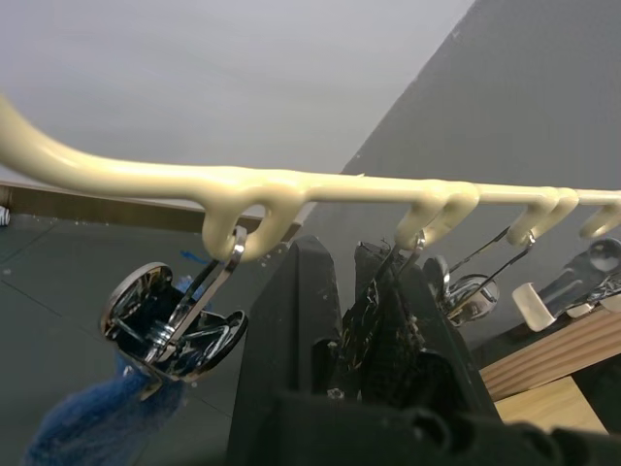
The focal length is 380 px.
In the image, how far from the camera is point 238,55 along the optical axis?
72.5 cm

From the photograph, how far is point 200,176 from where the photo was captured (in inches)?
2.89

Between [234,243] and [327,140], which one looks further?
[327,140]

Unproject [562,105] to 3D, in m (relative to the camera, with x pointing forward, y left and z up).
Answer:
(0.719, -0.482, 0.248)

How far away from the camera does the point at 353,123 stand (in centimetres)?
98.2

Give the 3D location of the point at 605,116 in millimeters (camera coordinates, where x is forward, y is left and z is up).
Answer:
(668, -526, 210)

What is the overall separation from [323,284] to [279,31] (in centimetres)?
75.8

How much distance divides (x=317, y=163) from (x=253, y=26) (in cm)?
41.1

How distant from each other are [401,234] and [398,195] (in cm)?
1.5

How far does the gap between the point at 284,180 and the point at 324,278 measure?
2.2cm

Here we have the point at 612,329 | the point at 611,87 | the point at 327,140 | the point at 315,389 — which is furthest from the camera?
the point at 327,140

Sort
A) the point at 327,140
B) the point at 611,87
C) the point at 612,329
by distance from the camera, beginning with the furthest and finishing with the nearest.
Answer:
the point at 327,140 → the point at 611,87 → the point at 612,329

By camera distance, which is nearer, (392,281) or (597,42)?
(392,281)

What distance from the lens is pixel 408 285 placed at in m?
0.080

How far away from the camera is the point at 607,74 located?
0.655 m

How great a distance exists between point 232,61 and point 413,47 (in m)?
0.430

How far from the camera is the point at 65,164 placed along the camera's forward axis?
6.9cm

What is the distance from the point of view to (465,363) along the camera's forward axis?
0.216ft

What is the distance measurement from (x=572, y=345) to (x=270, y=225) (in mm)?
539

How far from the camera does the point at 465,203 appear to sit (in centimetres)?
9.2

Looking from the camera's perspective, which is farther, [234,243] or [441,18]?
[441,18]

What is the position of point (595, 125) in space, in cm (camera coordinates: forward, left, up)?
(68.4, -51.8, 19.9)

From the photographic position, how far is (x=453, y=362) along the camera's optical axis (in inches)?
2.55
